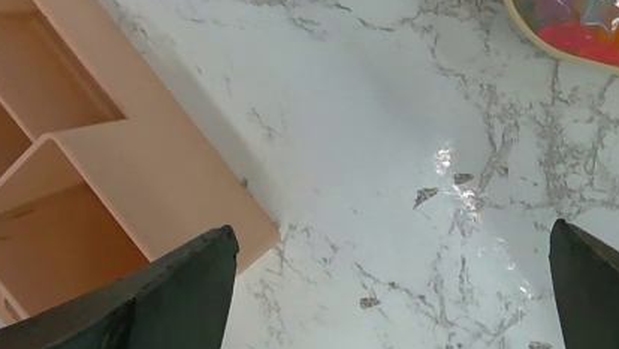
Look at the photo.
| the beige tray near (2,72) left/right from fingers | left by 168mm |
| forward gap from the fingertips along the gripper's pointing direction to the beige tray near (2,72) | 109mm |
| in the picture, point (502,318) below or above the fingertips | below |
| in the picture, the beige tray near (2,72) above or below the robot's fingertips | above |
